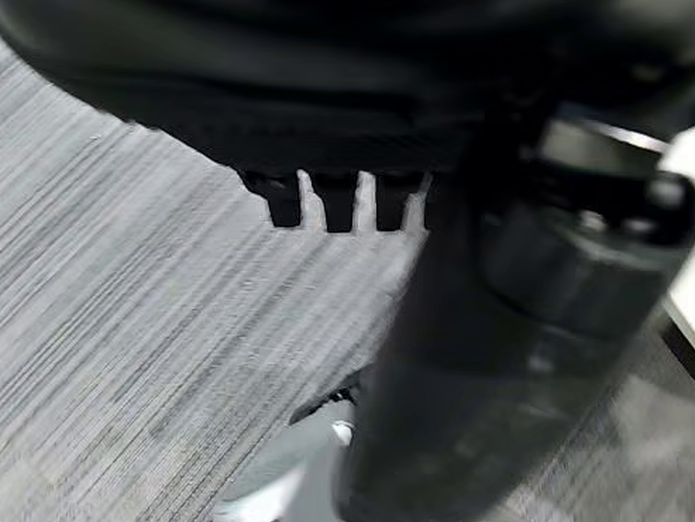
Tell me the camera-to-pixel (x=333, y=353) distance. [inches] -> 24.6
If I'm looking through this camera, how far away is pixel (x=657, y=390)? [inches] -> 23.3
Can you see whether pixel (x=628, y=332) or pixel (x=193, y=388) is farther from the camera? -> pixel (x=193, y=388)
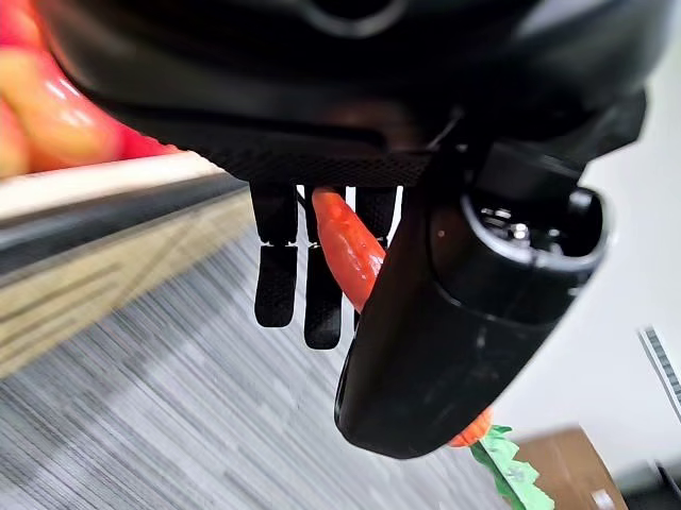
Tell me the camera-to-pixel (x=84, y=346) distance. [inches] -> 27.5
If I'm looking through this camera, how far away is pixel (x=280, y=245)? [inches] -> 6.5
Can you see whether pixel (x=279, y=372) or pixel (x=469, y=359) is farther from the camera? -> pixel (x=279, y=372)
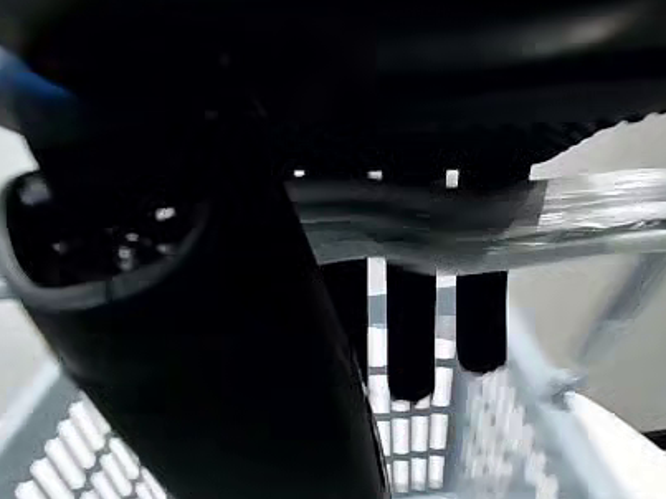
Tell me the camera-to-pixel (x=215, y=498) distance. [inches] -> 2.7
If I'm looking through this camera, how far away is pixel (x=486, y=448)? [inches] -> 12.2
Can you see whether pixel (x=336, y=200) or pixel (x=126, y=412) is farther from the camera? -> pixel (x=336, y=200)
